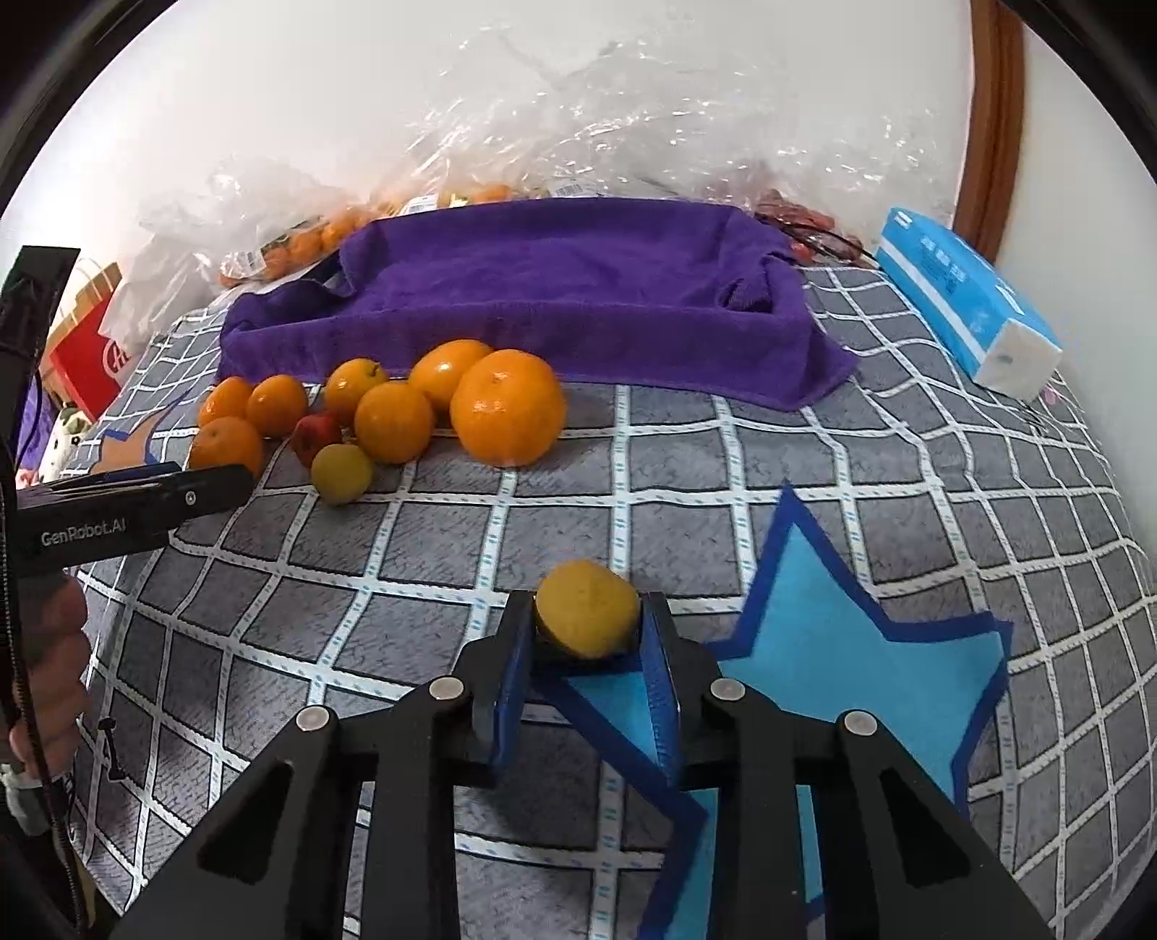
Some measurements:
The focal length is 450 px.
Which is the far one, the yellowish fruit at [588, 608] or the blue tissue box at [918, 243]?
the blue tissue box
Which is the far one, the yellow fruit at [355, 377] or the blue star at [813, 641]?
the yellow fruit
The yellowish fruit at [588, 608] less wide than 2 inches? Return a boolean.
true
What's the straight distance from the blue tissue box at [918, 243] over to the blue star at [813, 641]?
approx. 11.7 inches
